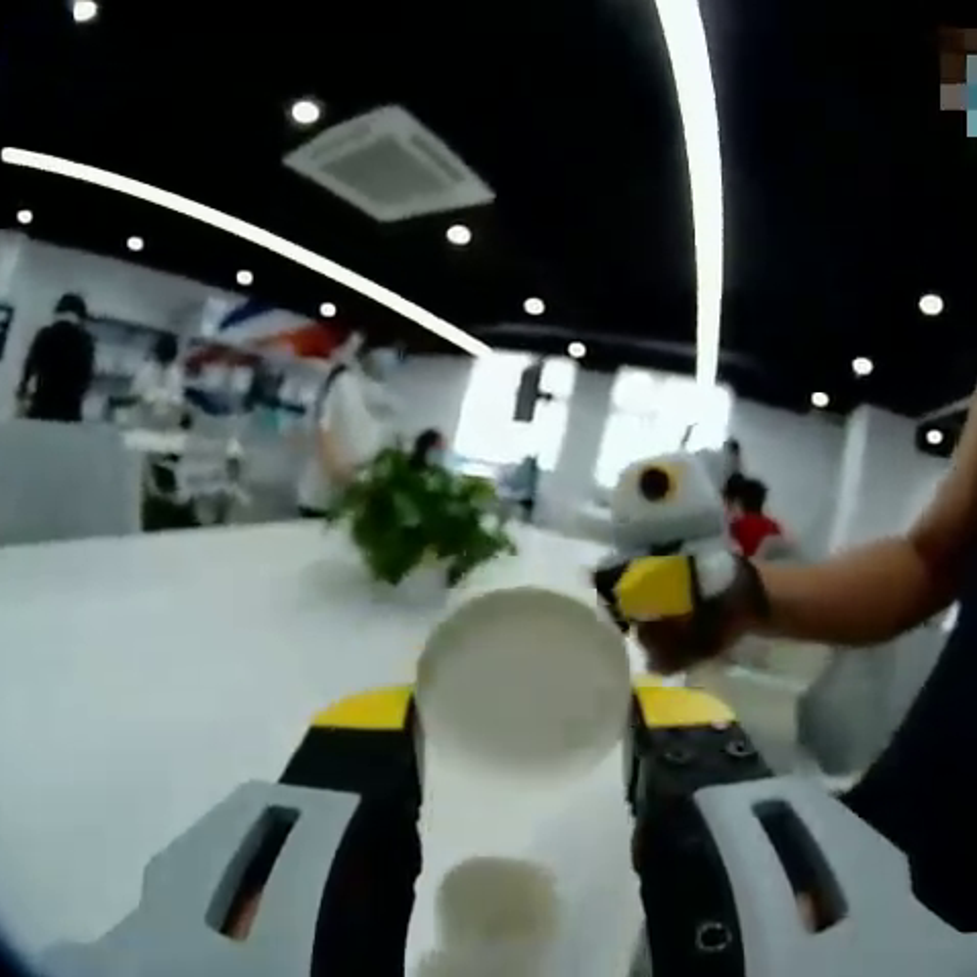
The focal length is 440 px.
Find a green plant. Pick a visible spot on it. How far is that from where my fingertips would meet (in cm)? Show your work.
Where the fingertips would meet: pixel (502, 671), depth ≈ 12.4 cm
Green plant: pixel (417, 516), depth ≈ 77.5 cm
Forward = object depth - fingertip depth = 77.5 - 12.4 = 65.1 cm
Right of the fingertips ≈ -16.5 cm
Down from the fingertips ≈ -2.7 cm
Straight-line distance = √(forward² + right² + down²) = √(65.1² + (-16.5)² + (-2.7)²) = 67.2 cm
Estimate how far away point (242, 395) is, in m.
4.403
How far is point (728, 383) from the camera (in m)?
4.848
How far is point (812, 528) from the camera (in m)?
4.314
